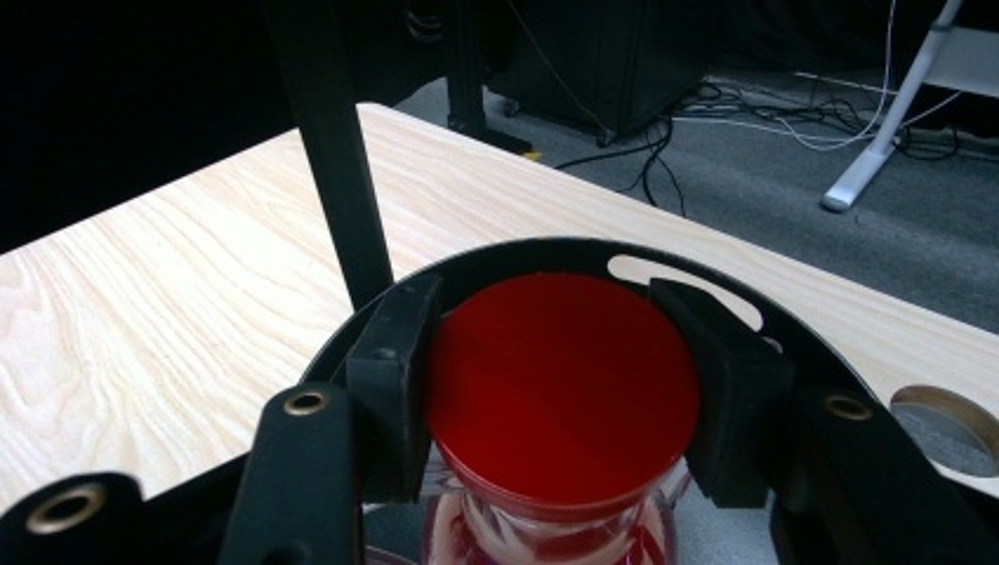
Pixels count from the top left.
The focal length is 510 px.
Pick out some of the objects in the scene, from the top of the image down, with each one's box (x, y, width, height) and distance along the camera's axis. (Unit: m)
- white metal table leg: [820, 0, 144, 212], 1.415 m
- black cabinet: [481, 0, 240, 141], 1.605 m
- black cable: [895, 125, 64, 35], 1.672 m

